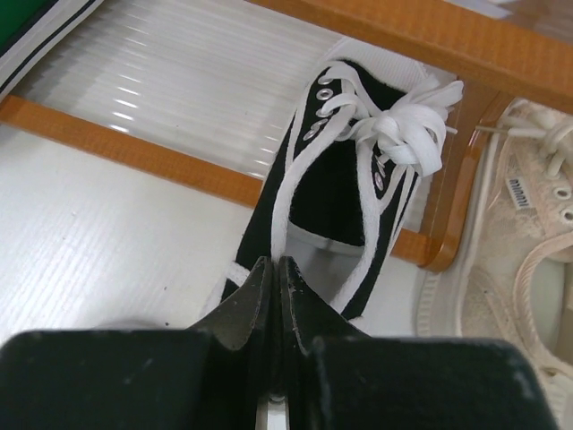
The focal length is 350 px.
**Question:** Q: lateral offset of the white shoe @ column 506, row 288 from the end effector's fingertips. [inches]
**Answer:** Something like 4.9 inches right.

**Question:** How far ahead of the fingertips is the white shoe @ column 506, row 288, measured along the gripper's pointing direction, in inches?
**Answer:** Approximately 0.5 inches.

